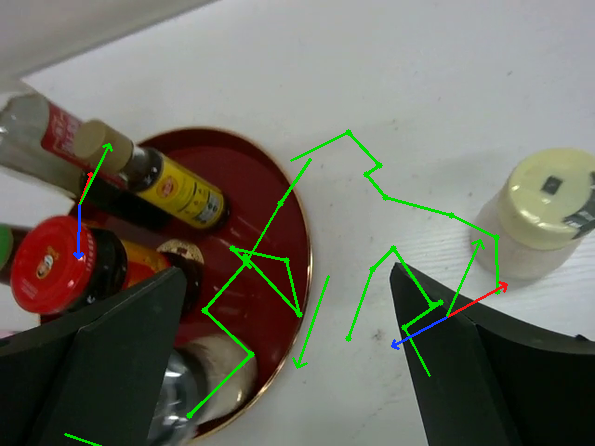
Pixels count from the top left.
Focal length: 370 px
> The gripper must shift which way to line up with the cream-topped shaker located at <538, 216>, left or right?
right
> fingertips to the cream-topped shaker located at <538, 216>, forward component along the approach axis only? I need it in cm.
3.8 cm
